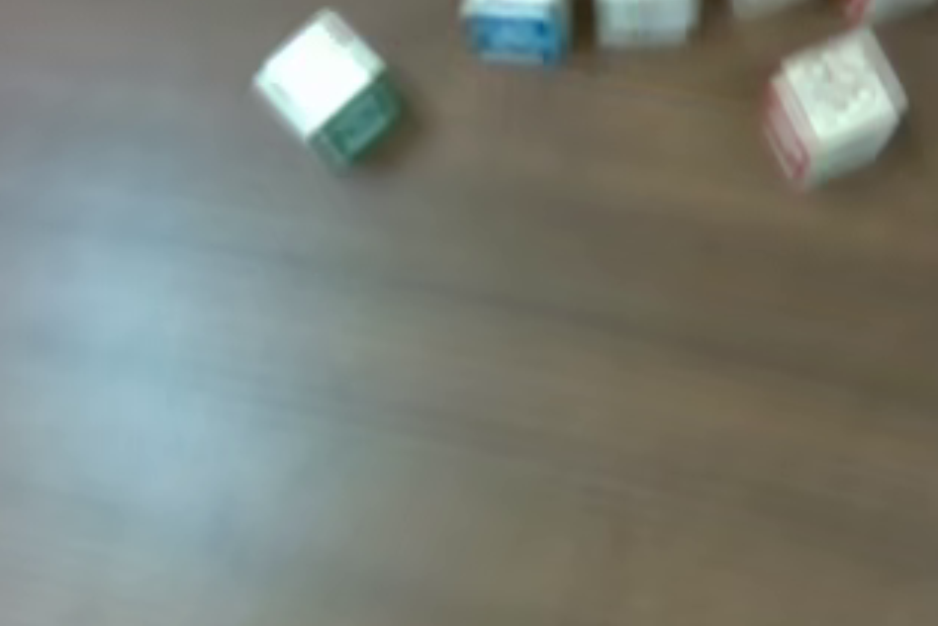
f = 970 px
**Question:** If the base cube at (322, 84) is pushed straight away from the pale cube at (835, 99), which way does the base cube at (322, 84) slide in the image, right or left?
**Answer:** left

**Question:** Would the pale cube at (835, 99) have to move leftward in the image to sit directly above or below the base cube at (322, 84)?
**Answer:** yes

